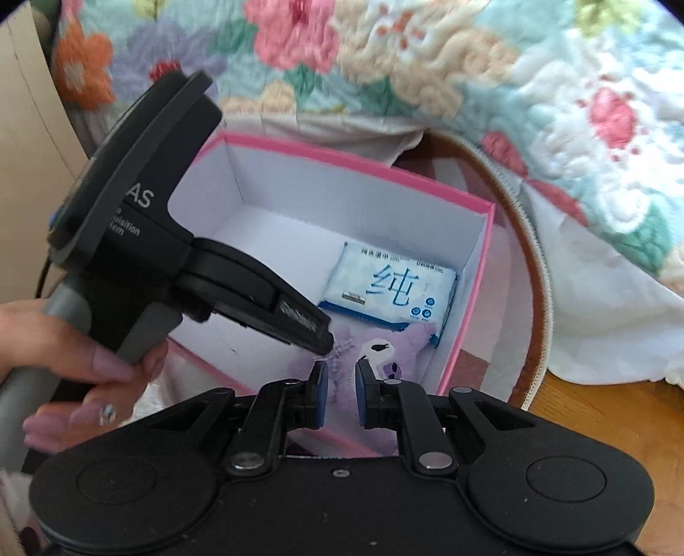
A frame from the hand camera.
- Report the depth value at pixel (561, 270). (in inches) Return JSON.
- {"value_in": 8.6}
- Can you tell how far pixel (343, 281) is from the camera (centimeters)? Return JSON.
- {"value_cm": 30.0}
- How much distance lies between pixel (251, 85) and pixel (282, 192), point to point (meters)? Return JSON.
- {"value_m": 0.141}
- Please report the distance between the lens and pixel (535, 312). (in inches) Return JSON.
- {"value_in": 9.6}
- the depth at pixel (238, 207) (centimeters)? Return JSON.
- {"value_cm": 38.0}
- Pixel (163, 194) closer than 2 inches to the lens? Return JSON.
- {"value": false}
